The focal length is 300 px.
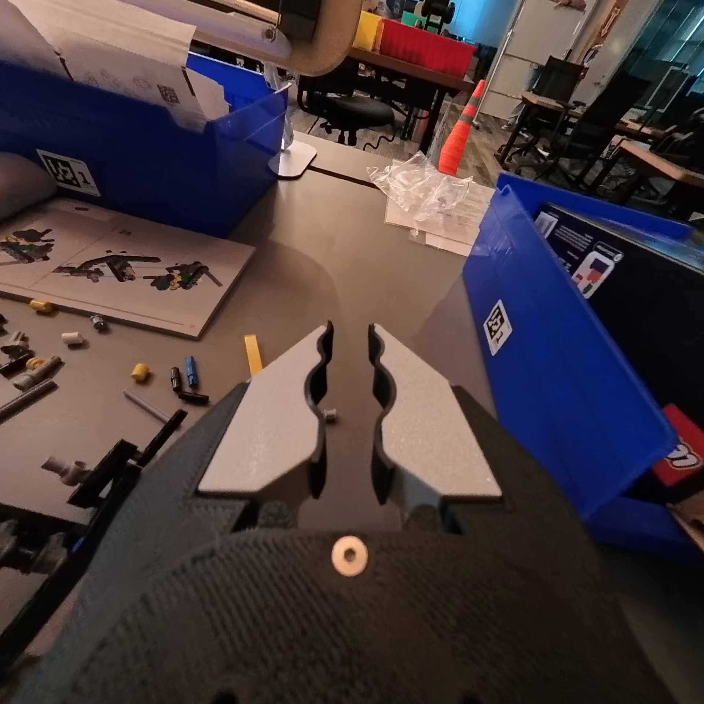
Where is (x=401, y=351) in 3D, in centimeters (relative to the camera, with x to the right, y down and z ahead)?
(1.9, 0.0, 11.1)

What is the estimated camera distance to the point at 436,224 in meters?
0.423

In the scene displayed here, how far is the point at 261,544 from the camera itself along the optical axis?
0.168 ft

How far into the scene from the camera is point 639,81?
2.572 meters

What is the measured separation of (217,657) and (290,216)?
0.376 metres

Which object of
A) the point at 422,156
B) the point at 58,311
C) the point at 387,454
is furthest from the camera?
the point at 422,156

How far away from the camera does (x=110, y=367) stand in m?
0.184

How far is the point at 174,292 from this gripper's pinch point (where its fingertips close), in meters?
0.162

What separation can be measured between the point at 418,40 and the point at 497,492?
1.812 m

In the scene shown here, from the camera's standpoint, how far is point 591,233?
0.224 meters

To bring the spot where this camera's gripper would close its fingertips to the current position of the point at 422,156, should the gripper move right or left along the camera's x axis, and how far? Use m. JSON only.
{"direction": "right", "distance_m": 0.118}

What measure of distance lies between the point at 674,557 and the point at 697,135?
93.21 inches

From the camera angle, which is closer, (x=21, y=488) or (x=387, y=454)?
(x=387, y=454)

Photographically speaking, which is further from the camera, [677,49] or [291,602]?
[677,49]

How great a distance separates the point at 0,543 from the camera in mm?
97

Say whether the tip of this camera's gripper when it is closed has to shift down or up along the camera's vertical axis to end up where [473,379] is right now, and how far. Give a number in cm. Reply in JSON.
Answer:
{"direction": "down", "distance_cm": 3.7}

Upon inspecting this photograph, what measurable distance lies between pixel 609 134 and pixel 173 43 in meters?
4.247

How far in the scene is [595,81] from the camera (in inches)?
190.21

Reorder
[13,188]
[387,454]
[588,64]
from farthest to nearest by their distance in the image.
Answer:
[588,64] → [13,188] → [387,454]

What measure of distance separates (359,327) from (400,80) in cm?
177.1

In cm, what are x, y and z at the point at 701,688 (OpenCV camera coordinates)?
(16.6, 16.0, 14.1)

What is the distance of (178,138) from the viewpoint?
0.221 m

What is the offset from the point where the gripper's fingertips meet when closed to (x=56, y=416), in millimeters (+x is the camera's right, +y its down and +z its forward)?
(-160, 49, 7)

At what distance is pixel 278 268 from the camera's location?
0.931 feet

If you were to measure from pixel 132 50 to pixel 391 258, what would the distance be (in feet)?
0.831

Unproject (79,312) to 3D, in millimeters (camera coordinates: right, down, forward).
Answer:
(-188, -27, 204)

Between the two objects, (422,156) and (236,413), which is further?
(422,156)
